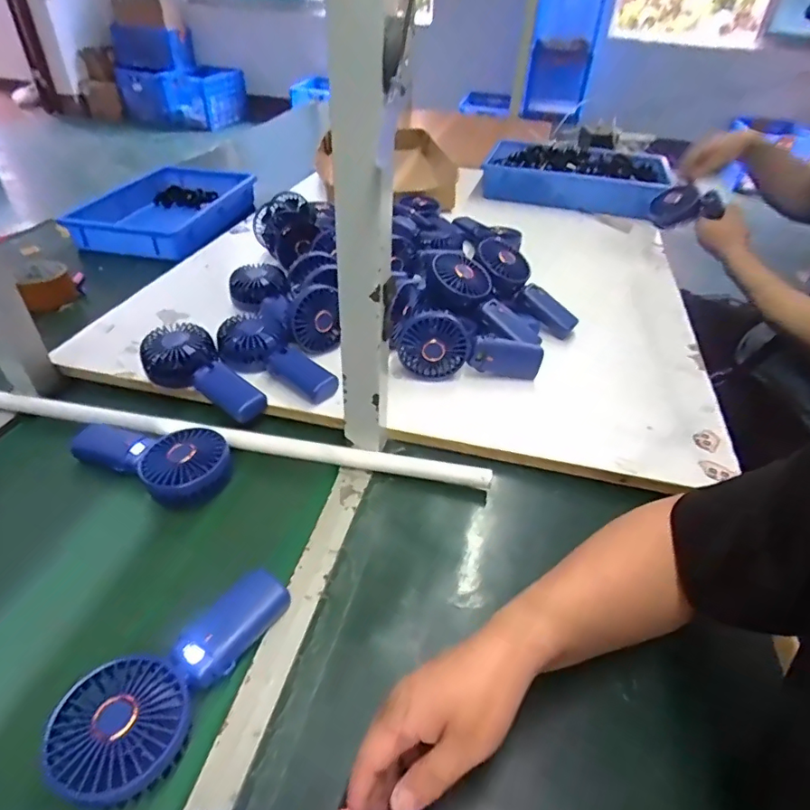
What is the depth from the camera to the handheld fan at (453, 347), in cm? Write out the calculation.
Edges: (393, 347), (540, 347)
True span parallel to the image plane ~ 18.6 cm
Span in the image = 540 - 393 = 147 px
Focal length ~ 520 px
Depth = focal length * true span / span in the image = 520 * 18.6 / 147 = 65.8 cm
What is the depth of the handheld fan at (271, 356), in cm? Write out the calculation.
Edges: (222, 323), (325, 401)
True span parallel to the image plane ~ 16.2 cm
Span in the image = sqrt((325 - 222)**2 + (401 - 323)**2) = 129 px
Depth = focal length * true span / span in the image = 520 * 16.2 / 129 = 65.3 cm
